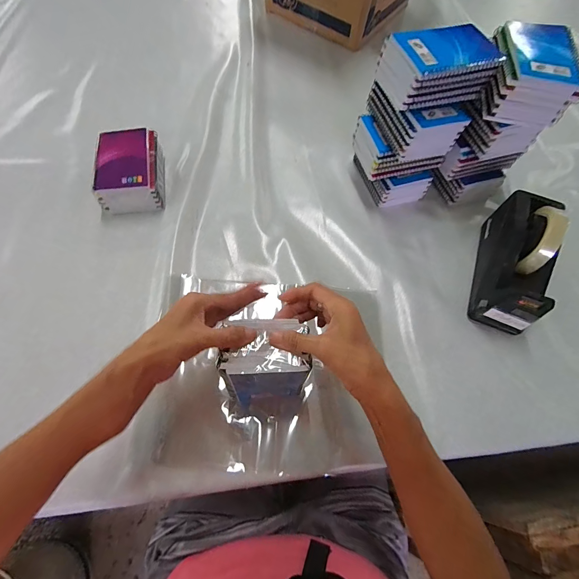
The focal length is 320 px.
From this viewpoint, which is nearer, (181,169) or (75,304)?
(75,304)

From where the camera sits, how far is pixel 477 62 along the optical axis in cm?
40.9

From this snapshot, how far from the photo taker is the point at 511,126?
17.69 inches

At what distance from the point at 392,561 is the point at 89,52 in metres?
1.166

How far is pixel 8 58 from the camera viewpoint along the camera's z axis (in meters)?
0.703

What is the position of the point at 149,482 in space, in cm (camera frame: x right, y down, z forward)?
(-16.5, 22.8, 37.8)

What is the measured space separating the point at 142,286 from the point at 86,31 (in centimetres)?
75.3

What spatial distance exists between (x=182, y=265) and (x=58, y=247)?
0.656ft

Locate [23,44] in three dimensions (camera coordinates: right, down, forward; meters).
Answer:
(-0.616, -0.569, 0.741)

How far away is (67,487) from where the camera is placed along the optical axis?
36.5 centimetres

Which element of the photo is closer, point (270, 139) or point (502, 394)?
point (502, 394)

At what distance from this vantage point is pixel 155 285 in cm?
48.1

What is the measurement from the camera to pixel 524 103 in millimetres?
421

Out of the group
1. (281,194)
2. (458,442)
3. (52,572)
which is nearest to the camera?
(458,442)

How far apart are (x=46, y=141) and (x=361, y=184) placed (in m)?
0.602

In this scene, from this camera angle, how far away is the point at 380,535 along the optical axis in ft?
1.547

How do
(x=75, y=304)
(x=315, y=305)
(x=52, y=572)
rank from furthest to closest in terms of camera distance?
(x=52, y=572)
(x=75, y=304)
(x=315, y=305)

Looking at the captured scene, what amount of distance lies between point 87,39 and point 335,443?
104.3 centimetres

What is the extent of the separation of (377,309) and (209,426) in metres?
0.288

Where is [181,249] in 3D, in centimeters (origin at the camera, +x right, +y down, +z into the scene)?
(-17.3, -6.4, 51.3)

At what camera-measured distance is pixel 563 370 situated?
478mm

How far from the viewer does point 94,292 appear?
474 mm
